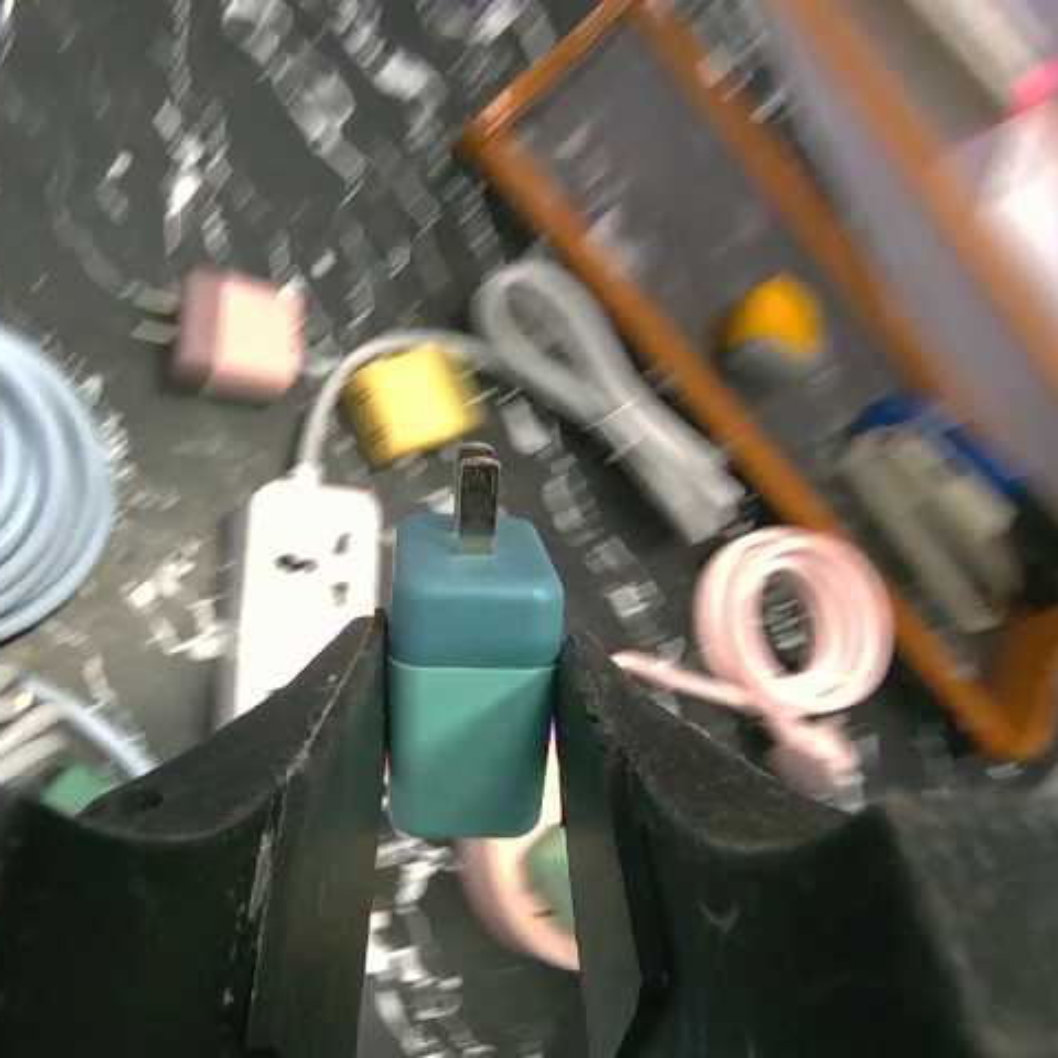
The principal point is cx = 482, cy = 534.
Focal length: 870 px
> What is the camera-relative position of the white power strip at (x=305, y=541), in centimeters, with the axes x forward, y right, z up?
[32.5, -6.6, -0.2]
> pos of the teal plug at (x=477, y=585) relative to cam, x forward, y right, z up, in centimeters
[12.8, -0.1, -0.7]
